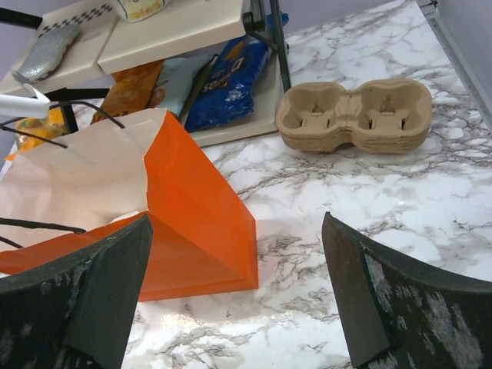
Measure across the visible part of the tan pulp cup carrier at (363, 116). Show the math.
Actual size ≈ 21.4 cm
Edges: (277, 116), (430, 116)
Size in the image = 430 − 277 = 153 px
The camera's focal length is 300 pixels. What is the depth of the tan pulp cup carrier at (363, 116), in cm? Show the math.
Distance = focal length × actual size ÷ size in the image = 300 × 21.4 ÷ 153 = 42.0 cm
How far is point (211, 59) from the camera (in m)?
0.681
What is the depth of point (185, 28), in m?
0.412
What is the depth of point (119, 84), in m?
0.745
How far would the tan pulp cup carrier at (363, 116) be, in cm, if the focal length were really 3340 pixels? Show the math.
Distance = focal length × actual size ÷ size in the image = 3340 × 21.4 ÷ 153 = 467.2 cm
